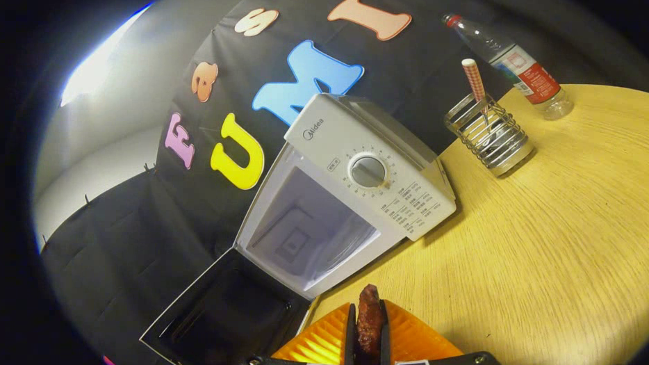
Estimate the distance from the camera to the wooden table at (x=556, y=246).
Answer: 3.5 in
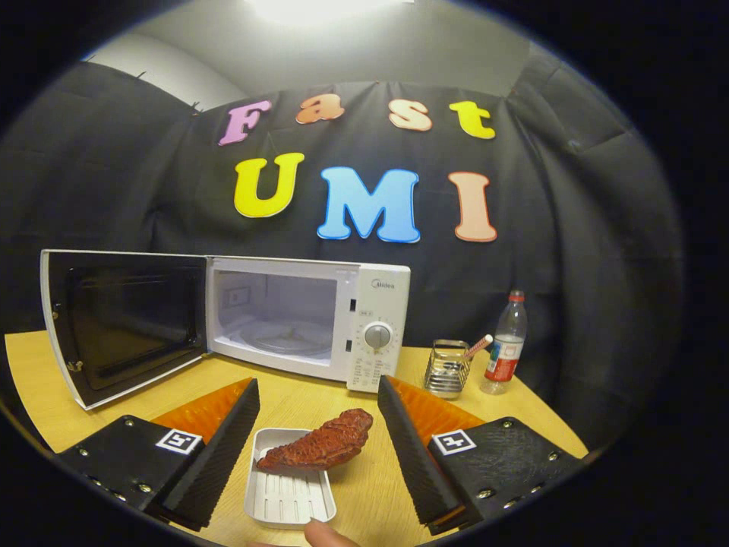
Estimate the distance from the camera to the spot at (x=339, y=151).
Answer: 33.6 in
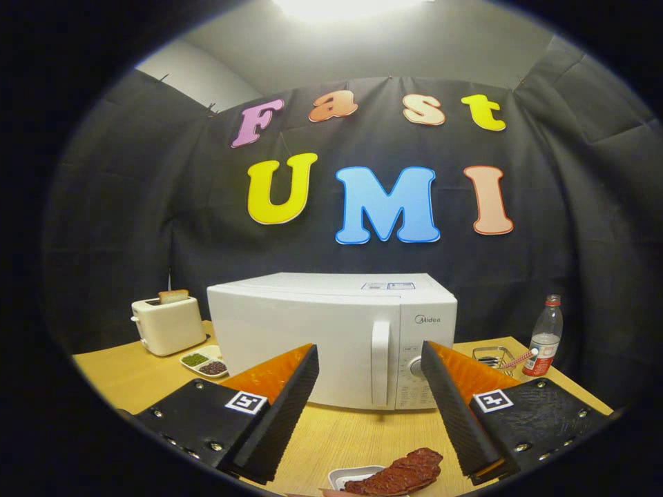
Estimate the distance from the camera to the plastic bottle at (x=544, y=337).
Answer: 8.7 in
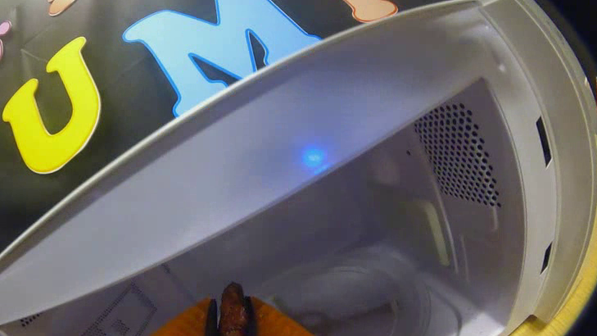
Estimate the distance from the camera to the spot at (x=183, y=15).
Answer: 17.8 in
